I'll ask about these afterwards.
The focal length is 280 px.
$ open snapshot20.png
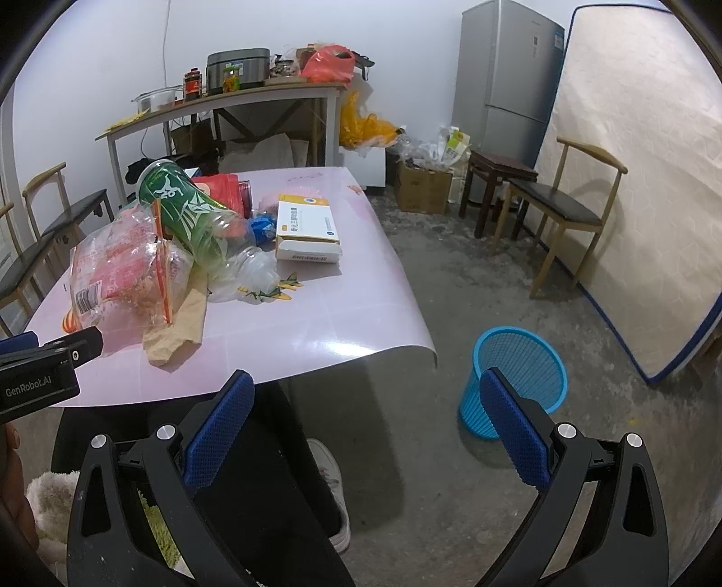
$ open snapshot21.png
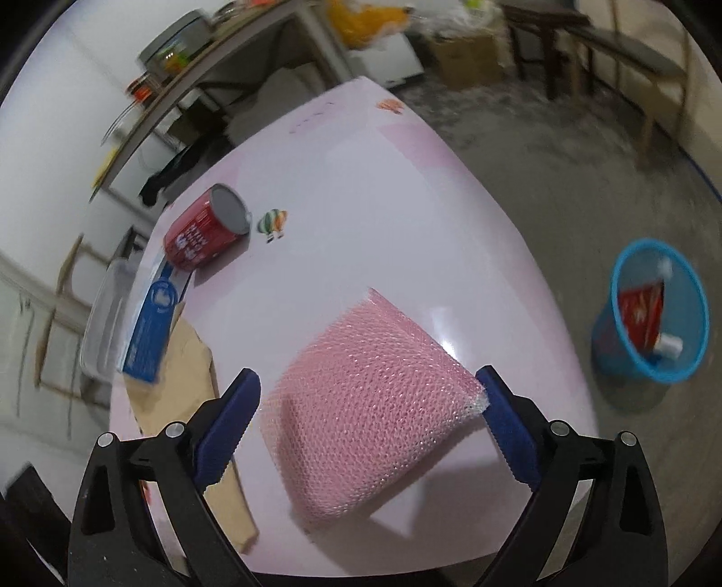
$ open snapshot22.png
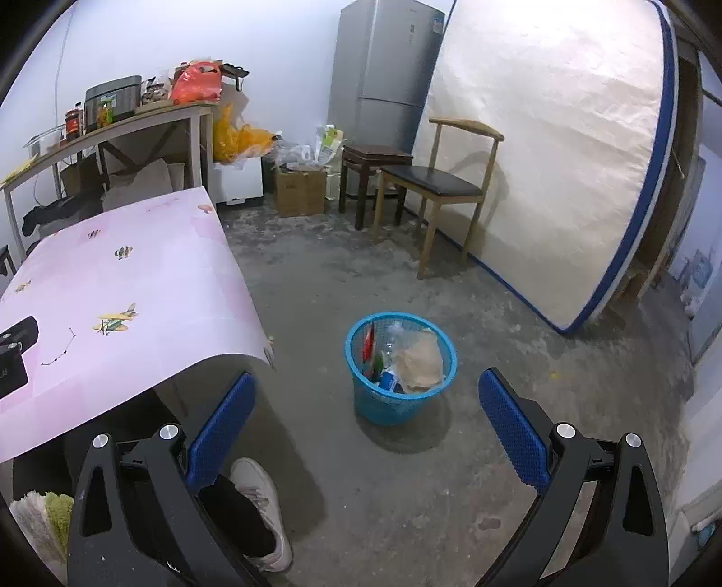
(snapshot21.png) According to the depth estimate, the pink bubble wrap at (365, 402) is 0.12 m from the camera.
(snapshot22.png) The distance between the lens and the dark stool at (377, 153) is 1.29 m.
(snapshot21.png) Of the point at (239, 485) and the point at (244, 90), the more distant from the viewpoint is the point at (244, 90).
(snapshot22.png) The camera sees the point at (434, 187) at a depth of 0.98 m.
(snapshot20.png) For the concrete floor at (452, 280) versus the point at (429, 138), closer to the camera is the concrete floor at (452, 280).
